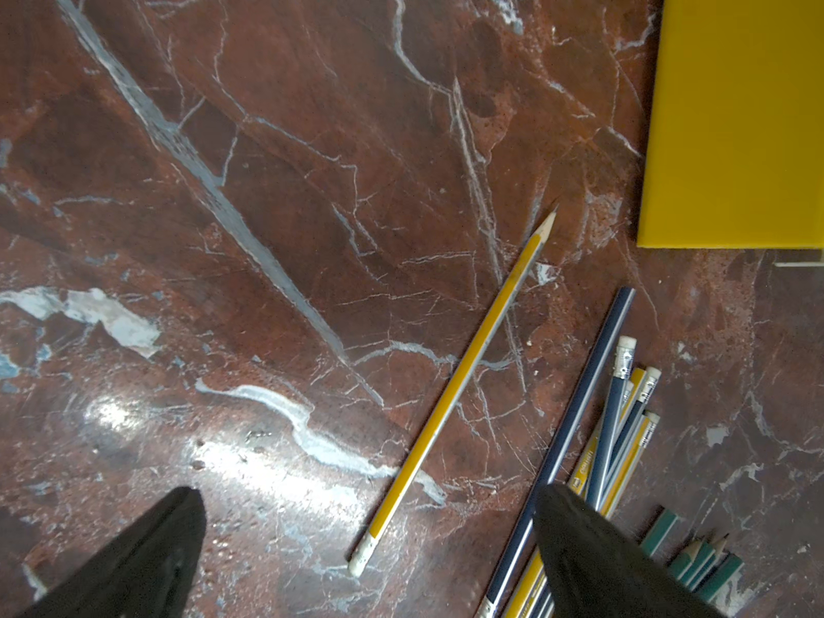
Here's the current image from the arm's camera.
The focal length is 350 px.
closer to fingertips, the yellow tier vs the lone yellow pencil: The lone yellow pencil.
